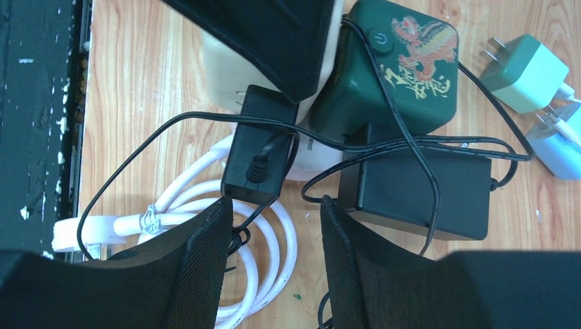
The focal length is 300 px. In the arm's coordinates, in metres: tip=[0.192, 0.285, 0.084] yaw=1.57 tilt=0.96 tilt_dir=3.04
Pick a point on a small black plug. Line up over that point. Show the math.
Small black plug: pixel (260, 147)
Spot straight below the gripper: (276, 201)
Error right in the picture ≈ -0.010 m
Error up in the picture ≈ 0.024 m
Picture right, in the arm's axes = (cos(yaw), sin(yaw)) = (cos(1.57), sin(1.57)) = (0.001, 1.000)
Picture up, in the arm's axes = (-sin(yaw), cos(yaw)) = (-1.000, 0.001)
Move = error right · picture right + error up · picture up = -0.010 · (0.001, 1.000) + 0.024 · (-1.000, 0.001) = (-0.024, -0.010) m
New position = tip + move = (0.192, 0.285) + (-0.024, -0.010) = (0.168, 0.275) m
Length of the move = √((-0.024)² + (-0.010)²) = 0.026 m
Lined up already (within 0.02 m)? 0.026 ≥ 0.02, so no
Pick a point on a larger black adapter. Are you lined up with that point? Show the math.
Larger black adapter: pixel (418, 192)
Spot straight below the gripper: (276, 201)
Error right in the picture ≈ 0.065 m
Error up in the picture ≈ 0.005 m
Picture right, in the arm's axes = (cos(yaw), sin(yaw)) = (cos(1.57), sin(1.57)) = (0.001, 1.000)
Picture up, in the arm's axes = (-sin(yaw), cos(yaw)) = (-1.000, 0.001)
Move = error right · picture right + error up · picture up = 0.065 · (0.001, 1.000) + 0.005 · (-1.000, 0.001) = (-0.005, 0.065) m
New position = tip + move = (0.192, 0.285) + (-0.005, 0.065) = (0.187, 0.350) m
Length of the move = √((-0.005)² + 0.065²) = 0.065 m
Lined up (within 0.02 m)? 0.065 ≥ 0.02, so no
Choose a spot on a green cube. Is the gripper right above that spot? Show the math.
Green cube: pixel (390, 68)
Spot straight below the gripper: (276, 201)
Error right in the picture ≈ 0.048 m
Error up in the picture ≈ 0.060 m
Picture right, in the arm's axes = (cos(yaw), sin(yaw)) = (cos(1.57), sin(1.57)) = (0.001, 1.000)
Picture up, in the arm's axes = (-sin(yaw), cos(yaw)) = (-1.000, 0.001)
Move = error right · picture right + error up · picture up = 0.048 · (0.001, 1.000) + 0.060 · (-1.000, 0.001) = (-0.060, 0.048) m
New position = tip + move = (0.192, 0.285) + (-0.060, 0.048) = (0.132, 0.333) m
Length of the move = √((-0.060)² + 0.048²) = 0.077 m
Lined up (within 0.02 m)? 0.077 ≥ 0.02, so no
